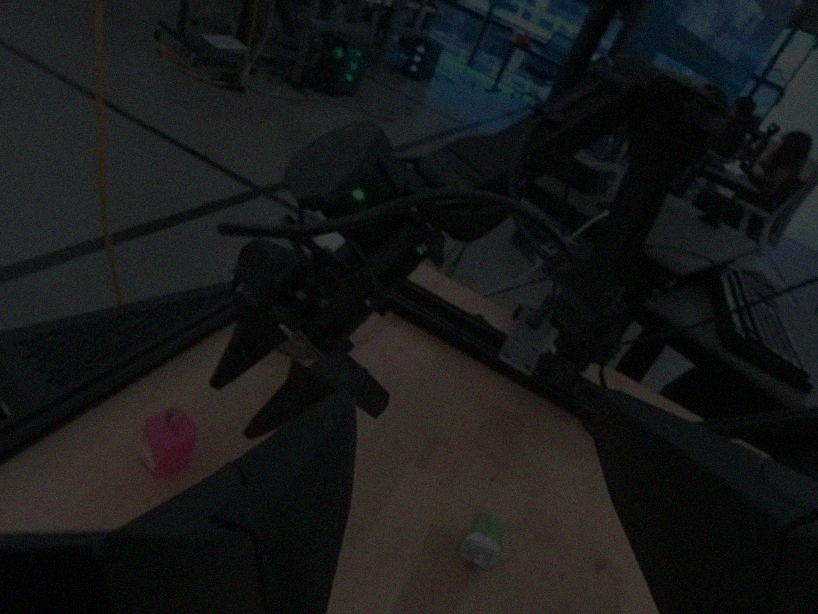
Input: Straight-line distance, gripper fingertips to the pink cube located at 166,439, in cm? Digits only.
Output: 38.4
